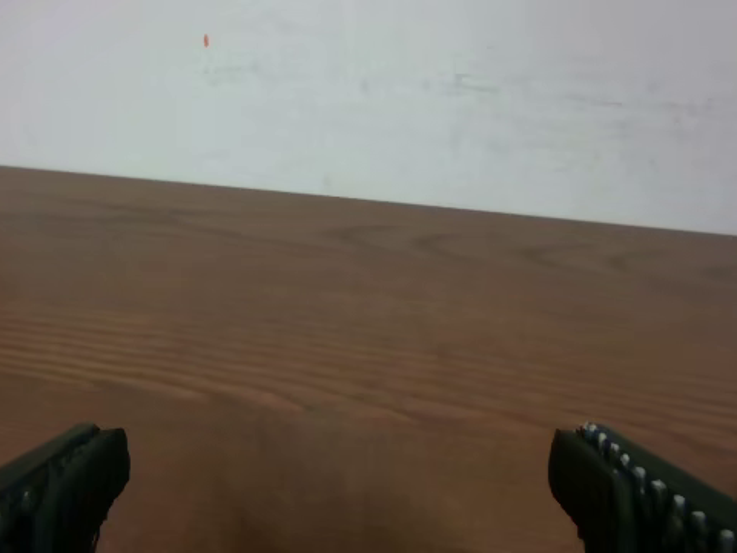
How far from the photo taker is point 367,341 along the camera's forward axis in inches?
15.06

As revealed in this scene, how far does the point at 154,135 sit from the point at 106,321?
295 millimetres

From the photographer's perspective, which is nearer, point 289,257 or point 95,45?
point 289,257

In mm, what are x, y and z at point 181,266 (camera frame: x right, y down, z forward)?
(-170, -9, 446)

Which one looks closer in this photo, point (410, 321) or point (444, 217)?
point (410, 321)

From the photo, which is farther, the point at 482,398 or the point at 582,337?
the point at 582,337

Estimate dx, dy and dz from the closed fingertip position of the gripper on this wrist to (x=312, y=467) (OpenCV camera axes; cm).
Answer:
(-2.6, 7.5, 18.7)

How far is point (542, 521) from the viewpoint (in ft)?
0.89

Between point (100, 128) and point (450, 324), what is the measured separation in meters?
0.47

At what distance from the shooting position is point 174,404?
12.15 inches

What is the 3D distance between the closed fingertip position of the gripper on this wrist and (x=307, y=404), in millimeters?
235

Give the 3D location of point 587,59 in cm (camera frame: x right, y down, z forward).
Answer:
(22.7, -22.6, 52.6)

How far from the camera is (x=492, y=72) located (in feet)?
1.76

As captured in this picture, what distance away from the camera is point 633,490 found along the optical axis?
8.0cm

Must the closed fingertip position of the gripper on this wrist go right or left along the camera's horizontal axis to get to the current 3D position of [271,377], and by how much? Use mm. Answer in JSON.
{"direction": "left", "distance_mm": 61}

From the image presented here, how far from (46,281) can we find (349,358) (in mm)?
266

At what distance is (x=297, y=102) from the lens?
1.820ft

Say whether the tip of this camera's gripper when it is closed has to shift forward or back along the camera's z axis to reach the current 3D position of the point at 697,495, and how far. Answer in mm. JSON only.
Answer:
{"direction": "back", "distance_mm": 26}

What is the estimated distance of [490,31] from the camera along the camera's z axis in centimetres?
51.4

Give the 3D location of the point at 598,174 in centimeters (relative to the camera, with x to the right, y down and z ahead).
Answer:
(26.6, -11.9, 59.1)

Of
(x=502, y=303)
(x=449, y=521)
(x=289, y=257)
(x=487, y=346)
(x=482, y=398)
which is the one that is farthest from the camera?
(x=289, y=257)

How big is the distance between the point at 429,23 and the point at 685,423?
0.42m

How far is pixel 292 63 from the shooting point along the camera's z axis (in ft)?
1.75

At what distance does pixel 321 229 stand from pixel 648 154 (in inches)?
14.97

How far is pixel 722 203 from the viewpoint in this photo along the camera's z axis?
60.6cm

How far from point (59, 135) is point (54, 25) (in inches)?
4.89

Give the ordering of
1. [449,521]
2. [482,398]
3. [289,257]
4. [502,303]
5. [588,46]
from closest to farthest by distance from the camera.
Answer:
[449,521], [482,398], [502,303], [289,257], [588,46]
